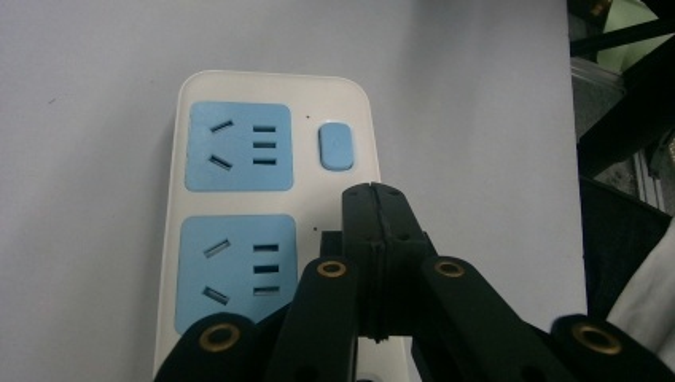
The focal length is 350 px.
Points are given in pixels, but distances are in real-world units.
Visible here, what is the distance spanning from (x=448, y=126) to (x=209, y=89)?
0.114 meters

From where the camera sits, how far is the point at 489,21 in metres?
0.208

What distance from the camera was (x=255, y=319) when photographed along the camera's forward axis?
0.098 meters

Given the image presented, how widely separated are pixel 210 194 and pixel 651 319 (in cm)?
29.8

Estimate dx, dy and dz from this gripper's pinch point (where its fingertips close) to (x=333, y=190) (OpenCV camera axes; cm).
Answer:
(-1.1, -0.8, 0.4)

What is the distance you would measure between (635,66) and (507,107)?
4.229ft

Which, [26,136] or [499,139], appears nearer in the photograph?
[26,136]

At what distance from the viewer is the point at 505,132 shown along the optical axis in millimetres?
179

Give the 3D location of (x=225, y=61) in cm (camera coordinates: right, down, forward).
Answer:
(-5.3, -6.2, 16.3)

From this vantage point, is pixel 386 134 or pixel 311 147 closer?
pixel 311 147

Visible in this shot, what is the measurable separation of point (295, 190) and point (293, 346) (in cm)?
6.9

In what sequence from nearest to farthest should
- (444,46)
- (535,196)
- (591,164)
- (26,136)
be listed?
(26,136), (535,196), (444,46), (591,164)

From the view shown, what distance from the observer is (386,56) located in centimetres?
18.3

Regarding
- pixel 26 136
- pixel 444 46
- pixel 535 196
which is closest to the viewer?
pixel 26 136

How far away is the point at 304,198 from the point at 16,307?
102mm

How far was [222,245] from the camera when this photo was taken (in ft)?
0.345

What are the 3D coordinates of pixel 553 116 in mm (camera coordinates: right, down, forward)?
(119, -41, 189)

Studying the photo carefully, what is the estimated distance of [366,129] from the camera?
0.129m

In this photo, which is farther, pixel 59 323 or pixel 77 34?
pixel 77 34

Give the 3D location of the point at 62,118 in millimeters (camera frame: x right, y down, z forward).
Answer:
(-112, -30, 139)

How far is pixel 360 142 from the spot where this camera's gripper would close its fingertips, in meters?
0.028

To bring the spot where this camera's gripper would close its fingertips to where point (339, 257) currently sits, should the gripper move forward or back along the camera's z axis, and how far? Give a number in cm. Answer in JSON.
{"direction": "back", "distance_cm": 4.0}

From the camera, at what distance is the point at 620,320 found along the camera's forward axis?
0.242 metres

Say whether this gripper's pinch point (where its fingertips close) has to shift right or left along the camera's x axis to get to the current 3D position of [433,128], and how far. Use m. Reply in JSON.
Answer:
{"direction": "right", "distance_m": 0.038}

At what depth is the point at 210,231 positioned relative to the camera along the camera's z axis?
0.105 meters

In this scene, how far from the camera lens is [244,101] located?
0.404ft

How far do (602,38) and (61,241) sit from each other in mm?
1351
